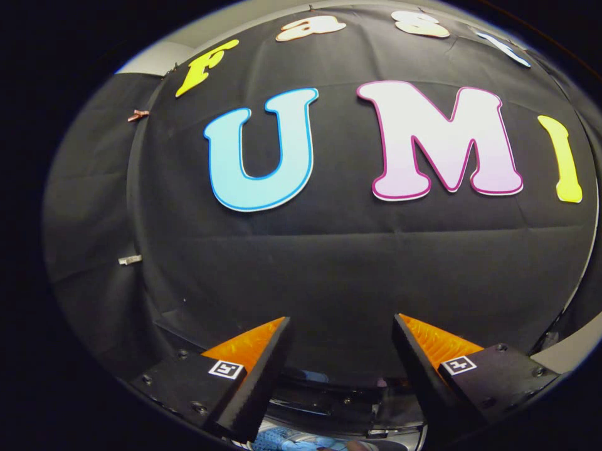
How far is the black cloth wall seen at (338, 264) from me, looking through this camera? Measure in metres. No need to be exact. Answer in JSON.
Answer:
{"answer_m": 0.40}
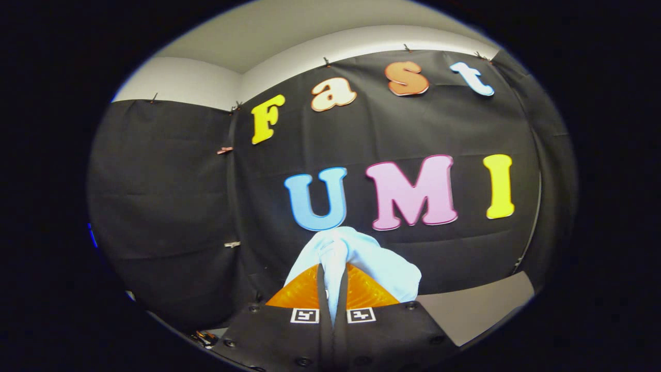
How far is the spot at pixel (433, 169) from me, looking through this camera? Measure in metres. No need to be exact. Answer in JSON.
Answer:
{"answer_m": 0.56}
